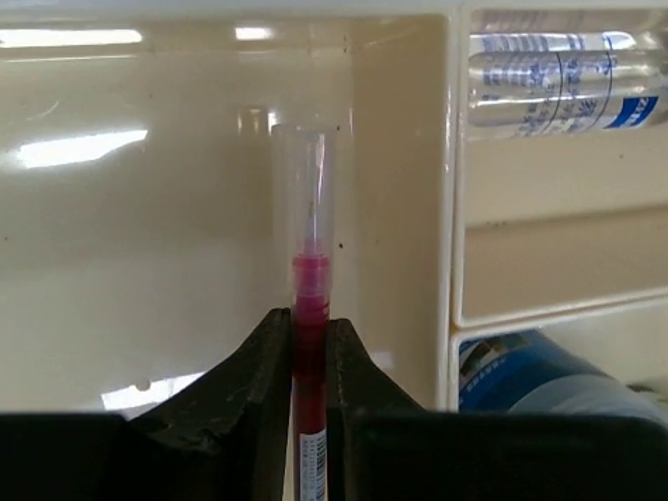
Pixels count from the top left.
Query: distance from camera to the red pen at (309, 292)?
A) 14 cm
B) 7 cm
Result: A
Query: For the tray at (135, 274), what's the left/right correction for the gripper?
A) 6 cm right
B) 6 cm left
Result: B
Query: What's the forward offset of the tray at (135, 274) from the fingertips along the tool axis, in centimeters? A rough figure will do.
Result: 3 cm
